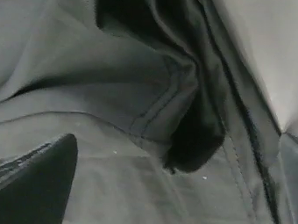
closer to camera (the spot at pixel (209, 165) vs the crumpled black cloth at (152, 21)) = The crumpled black cloth at (152, 21)
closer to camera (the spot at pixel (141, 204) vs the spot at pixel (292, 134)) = The spot at pixel (292, 134)
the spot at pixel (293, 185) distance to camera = 12.9 cm
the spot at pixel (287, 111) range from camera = 13.9 cm
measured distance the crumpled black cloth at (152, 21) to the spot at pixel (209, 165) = 7.3 cm
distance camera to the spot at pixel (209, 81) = 14.0 cm
